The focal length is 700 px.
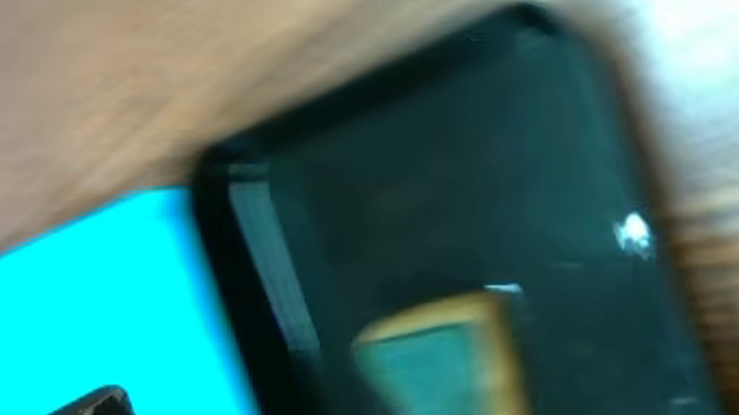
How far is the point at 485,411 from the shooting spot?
25.9cm

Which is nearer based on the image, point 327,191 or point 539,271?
point 539,271

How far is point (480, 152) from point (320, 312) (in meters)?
0.109

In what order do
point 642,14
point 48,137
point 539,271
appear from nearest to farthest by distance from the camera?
1. point 642,14
2. point 539,271
3. point 48,137

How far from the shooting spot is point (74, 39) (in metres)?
0.395

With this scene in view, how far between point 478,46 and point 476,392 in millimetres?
128

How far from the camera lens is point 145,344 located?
1.315ft

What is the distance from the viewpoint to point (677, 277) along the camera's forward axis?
236mm

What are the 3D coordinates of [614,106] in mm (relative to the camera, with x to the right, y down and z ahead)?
(86, -35, 236)

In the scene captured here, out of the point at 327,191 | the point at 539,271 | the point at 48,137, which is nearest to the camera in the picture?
the point at 539,271

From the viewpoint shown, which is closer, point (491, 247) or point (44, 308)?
point (491, 247)

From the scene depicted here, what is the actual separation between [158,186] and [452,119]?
176mm

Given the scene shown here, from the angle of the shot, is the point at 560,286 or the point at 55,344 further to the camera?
the point at 55,344

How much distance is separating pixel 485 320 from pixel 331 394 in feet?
0.340

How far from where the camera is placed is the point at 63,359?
444mm

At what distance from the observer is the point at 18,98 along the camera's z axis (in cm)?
43.1

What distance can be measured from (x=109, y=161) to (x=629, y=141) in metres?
0.278

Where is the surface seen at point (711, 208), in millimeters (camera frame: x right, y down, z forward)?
(117, 1, 226)

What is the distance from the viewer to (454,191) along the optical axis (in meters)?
0.276

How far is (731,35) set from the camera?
0.212 metres

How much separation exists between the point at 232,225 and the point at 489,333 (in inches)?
4.97

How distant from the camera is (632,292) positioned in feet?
0.798

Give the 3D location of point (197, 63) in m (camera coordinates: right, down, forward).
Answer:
(-0.080, -0.069, 0.348)
